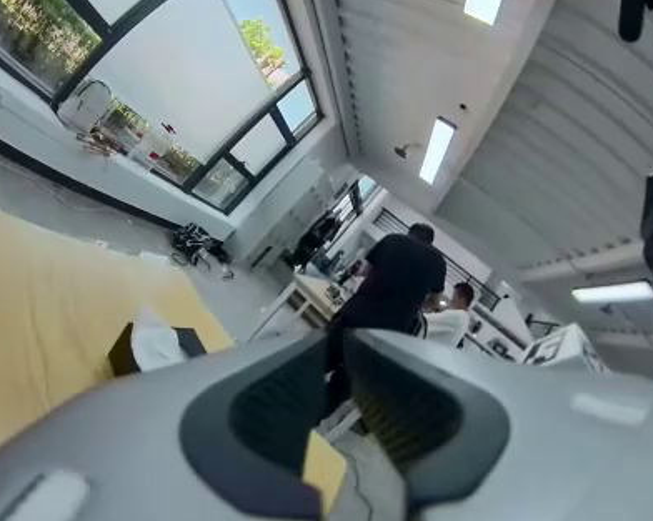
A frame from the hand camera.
<question>Let me know the depth of the box at (154, 345).</question>
<answer>0.9 feet</answer>
<question>Point (547, 277) — depth?</question>
<answer>9.7 feet</answer>
<question>Does point (408, 94) or point (558, 112) sit farther from the camera?</question>
<answer>Point (408, 94)</answer>
<question>depth from camera for point (398, 70)</question>
<answer>6.6 feet</answer>
<question>What's the z-distance of point (355, 17) from the camera?</question>
<answer>5.5 feet</answer>
<question>What is the distance between the camera and point (427, 77)?</question>
<answer>6.0 feet</answer>
<question>how far is point (558, 112) from the box at (154, 345) in real life</question>
<answer>7.8 feet</answer>
<question>How far apart are point (408, 94) and point (355, 17) in real space, point to point?</question>
<answer>3.2 feet</answer>
